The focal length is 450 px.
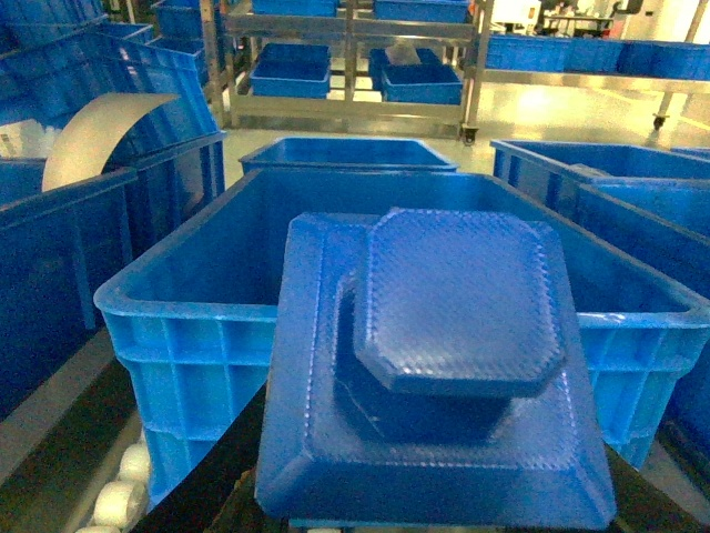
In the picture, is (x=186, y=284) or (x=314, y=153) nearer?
(x=186, y=284)

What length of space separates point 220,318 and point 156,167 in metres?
0.556

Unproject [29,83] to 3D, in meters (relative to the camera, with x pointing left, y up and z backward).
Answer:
(0.427, 0.248, -0.567)

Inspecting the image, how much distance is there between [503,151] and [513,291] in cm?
97.8

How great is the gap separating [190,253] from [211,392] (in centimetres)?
12.1

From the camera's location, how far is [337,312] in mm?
64

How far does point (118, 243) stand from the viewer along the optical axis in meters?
0.543

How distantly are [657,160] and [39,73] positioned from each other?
1109 millimetres

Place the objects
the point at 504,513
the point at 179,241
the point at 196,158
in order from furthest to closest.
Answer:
the point at 196,158
the point at 179,241
the point at 504,513

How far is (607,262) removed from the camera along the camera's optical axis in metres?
0.315

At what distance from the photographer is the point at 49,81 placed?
570mm

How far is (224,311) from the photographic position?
0.207m

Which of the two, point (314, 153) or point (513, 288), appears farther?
point (314, 153)

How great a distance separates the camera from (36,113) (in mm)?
582

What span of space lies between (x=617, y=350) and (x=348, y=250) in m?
0.216

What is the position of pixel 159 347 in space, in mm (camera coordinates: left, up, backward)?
(100, -34, -218)

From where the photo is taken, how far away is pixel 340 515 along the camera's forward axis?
0.195 feet

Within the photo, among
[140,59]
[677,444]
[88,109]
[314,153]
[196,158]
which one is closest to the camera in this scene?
[677,444]

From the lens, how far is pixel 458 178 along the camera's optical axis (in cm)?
61.6

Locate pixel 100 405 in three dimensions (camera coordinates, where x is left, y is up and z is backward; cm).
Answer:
(22.9, -11.0, -38.5)

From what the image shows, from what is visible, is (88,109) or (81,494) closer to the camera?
(81,494)

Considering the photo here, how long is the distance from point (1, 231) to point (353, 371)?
411 millimetres

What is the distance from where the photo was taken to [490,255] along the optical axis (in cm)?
6.2
